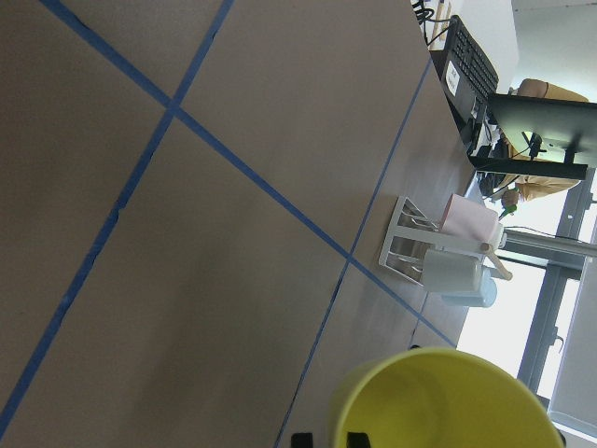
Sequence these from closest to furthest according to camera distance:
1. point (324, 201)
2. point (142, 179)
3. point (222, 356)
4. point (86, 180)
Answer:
point (86, 180) → point (142, 179) → point (222, 356) → point (324, 201)

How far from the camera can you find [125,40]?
34.5cm

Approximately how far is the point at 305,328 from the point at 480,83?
989 mm

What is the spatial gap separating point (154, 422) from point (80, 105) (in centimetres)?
31.5

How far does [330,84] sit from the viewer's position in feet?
1.861

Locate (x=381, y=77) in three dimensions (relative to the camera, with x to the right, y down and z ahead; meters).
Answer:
(0.125, -0.227, 0.663)

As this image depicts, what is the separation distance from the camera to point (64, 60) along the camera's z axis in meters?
0.313

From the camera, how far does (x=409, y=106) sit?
0.760m

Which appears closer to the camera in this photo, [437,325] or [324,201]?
[324,201]

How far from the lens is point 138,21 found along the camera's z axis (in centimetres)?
35.0

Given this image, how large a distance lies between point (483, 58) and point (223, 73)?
1.079m

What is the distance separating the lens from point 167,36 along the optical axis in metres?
0.372

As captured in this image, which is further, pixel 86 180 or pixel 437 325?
pixel 437 325

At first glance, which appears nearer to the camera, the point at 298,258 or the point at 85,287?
the point at 85,287

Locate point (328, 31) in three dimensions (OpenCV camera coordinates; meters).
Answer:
(0.037, -0.244, 0.542)

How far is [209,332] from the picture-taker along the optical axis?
482 mm

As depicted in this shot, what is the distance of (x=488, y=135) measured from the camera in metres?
1.403

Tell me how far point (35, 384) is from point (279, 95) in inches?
14.37

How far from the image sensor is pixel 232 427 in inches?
21.52

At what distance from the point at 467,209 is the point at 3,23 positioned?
675 mm

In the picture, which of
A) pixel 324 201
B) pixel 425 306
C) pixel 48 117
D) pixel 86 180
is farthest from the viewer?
pixel 425 306

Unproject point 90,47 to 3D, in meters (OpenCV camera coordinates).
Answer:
(-0.157, -0.135, 0.325)

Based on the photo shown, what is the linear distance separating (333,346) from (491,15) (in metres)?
1.130
